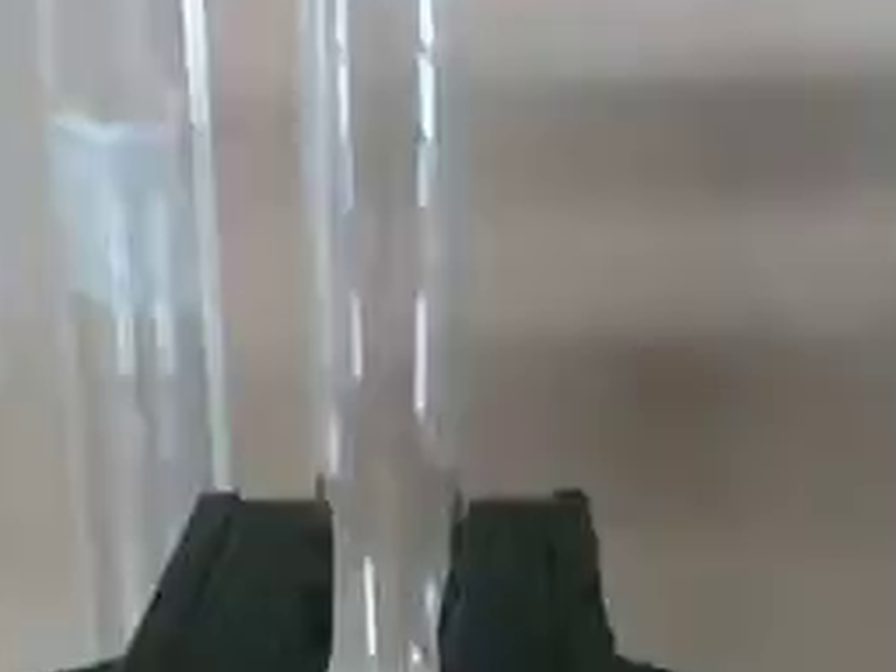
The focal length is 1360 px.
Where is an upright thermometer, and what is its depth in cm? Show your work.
Location: (379, 334)
Edge pixels: (318, 418), (447, 414)
Size in pixels = √((447 - 318)² + (418 - 414)²) = 129 px
Physical size ≈ 3.2 cm
Distance = focal length · physical size / size in pixels = 1360 · 3.2 / 129 = 33.7 cm
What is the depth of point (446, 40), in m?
0.322
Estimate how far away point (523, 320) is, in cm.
32.8
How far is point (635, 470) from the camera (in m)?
0.327
